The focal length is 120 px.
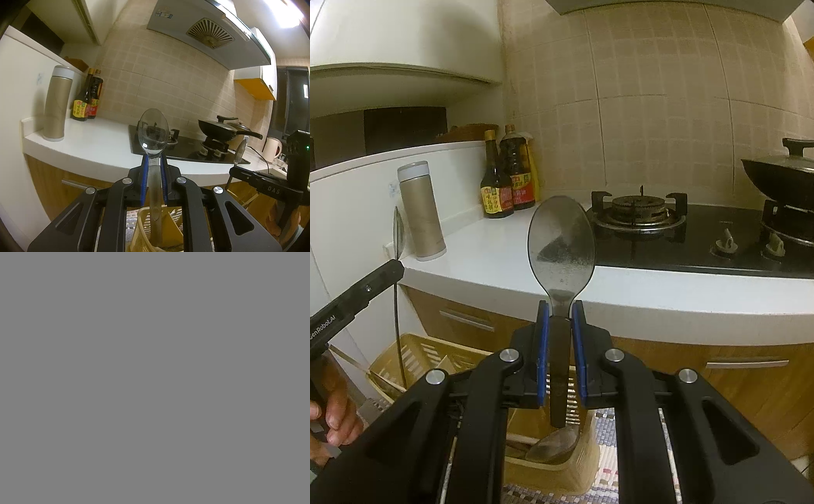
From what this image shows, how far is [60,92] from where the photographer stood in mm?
227

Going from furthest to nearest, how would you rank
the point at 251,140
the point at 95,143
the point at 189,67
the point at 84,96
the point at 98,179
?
the point at 251,140, the point at 189,67, the point at 84,96, the point at 95,143, the point at 98,179

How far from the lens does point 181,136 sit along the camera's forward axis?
81.5 centimetres

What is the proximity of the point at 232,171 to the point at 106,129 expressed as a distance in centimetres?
50.0

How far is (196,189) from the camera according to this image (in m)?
0.07

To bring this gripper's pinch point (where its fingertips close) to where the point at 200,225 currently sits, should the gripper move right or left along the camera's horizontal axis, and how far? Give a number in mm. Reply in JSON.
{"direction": "right", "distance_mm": 22}

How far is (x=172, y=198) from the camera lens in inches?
2.52

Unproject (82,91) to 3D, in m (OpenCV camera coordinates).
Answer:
(-0.365, -0.187, 0.500)

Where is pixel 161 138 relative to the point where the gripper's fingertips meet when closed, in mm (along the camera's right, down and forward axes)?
(8, -24, 2)

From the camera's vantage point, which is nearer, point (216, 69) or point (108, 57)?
point (108, 57)

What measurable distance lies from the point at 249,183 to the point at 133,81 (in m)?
0.82

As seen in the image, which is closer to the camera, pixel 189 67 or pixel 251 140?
pixel 189 67

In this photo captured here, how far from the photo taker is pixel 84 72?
2.036 feet

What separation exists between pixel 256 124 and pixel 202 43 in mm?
1162

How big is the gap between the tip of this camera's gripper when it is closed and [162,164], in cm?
3.2

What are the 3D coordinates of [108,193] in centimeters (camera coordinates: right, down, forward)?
(-3.1, 4.3, 6.6)

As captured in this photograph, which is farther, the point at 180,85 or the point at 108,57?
the point at 180,85

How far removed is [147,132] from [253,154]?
52.16 inches

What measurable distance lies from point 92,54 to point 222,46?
3.225 ft

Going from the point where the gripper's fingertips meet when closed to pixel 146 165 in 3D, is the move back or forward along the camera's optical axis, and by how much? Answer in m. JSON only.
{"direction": "back", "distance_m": 0.031}

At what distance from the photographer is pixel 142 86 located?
796mm

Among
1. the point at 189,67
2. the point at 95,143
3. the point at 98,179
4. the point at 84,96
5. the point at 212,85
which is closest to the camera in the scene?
the point at 98,179

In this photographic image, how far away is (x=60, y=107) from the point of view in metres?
0.24

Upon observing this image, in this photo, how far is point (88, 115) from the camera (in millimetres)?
595

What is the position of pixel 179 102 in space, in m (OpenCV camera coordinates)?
(0.187, -0.199, 0.891)

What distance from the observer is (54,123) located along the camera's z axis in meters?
0.23

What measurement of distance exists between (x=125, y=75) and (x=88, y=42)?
0.40 m
